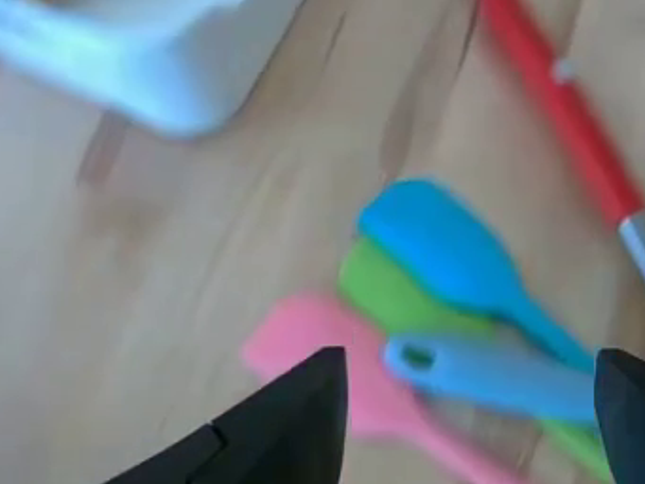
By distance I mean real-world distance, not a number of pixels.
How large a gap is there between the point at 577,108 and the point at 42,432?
0.773 ft

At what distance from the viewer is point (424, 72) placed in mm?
262

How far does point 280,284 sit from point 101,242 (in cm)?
6.9

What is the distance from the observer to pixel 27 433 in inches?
9.06

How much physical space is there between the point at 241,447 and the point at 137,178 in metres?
0.199

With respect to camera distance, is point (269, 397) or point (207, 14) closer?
point (269, 397)

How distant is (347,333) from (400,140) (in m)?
0.083

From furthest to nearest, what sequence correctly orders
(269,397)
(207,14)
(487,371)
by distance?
(487,371)
(207,14)
(269,397)

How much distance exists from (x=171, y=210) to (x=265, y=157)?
4.2 cm

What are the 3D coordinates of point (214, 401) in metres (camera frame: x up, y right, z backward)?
(-0.059, -0.039, -0.231)

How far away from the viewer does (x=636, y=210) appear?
0.231m

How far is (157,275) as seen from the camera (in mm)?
243

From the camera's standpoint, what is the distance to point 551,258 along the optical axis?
240 millimetres

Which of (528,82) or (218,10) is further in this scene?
(528,82)

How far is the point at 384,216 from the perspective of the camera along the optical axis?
0.239 m

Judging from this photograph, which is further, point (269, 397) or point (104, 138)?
point (104, 138)

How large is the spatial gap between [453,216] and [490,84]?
0.064 metres

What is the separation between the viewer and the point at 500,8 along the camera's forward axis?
0.842ft

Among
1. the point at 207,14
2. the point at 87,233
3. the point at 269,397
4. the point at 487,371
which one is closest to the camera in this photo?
the point at 269,397

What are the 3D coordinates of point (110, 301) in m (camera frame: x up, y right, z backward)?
(-0.022, -0.077, -0.241)

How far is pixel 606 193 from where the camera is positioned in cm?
23.4

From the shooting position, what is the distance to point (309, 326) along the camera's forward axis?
0.233 m

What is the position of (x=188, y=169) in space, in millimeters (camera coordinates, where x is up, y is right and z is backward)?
(28, -52, -254)
